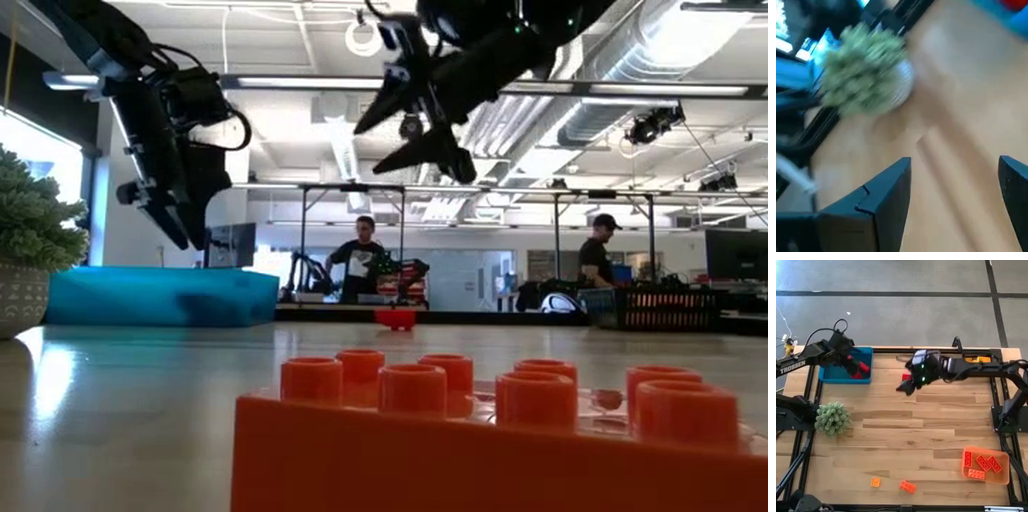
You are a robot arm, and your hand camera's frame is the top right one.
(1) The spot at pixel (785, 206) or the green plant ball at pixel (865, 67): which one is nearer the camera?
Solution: The green plant ball at pixel (865, 67)
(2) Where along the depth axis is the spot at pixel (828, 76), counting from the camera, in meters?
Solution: 0.359 meters
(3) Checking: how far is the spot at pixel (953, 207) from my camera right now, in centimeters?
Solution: 29.4 centimeters
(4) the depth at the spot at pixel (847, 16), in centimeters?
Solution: 41.3 centimeters
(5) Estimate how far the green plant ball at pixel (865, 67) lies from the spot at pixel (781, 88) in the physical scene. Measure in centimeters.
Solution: 282.1 centimeters
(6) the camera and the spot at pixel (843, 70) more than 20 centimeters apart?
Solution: Yes
